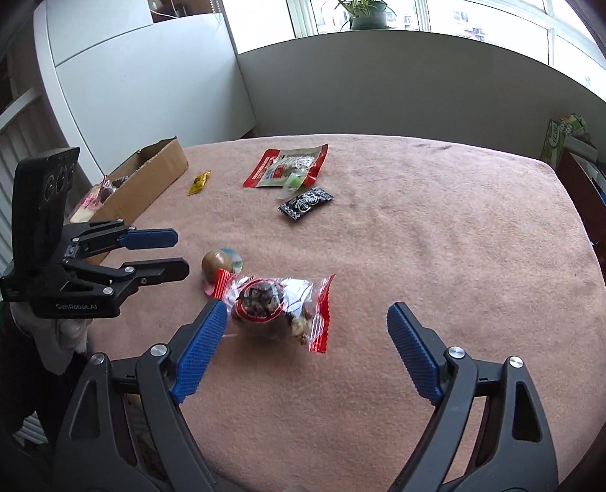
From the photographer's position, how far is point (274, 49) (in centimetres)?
59.2

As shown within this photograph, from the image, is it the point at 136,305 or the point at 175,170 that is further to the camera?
the point at 175,170

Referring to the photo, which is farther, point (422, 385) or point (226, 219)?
point (226, 219)

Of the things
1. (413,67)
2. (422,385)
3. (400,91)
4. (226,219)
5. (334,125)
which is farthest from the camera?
(334,125)

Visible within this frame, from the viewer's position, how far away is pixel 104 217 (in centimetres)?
24.5

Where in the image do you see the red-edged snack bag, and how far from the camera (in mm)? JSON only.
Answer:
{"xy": [280, 308], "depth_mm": 133}

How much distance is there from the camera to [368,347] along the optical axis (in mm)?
131

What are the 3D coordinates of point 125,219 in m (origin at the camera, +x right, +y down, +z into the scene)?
(-0.271, -0.038, 0.285)

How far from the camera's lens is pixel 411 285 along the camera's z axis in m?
0.153

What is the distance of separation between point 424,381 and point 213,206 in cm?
27.6

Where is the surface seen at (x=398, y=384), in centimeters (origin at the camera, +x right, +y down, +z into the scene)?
(5.5, 8.0, 11.1)

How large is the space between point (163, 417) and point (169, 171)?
0.398 m

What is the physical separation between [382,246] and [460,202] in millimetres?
102

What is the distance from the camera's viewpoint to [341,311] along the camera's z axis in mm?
152

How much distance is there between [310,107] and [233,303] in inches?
31.11

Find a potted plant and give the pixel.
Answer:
(364,14)

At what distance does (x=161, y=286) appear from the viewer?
0.200m

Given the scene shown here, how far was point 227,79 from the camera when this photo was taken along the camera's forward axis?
65.6 cm

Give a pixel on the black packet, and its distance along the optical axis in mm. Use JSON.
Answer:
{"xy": [306, 202], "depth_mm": 226}

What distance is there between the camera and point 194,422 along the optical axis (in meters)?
0.113
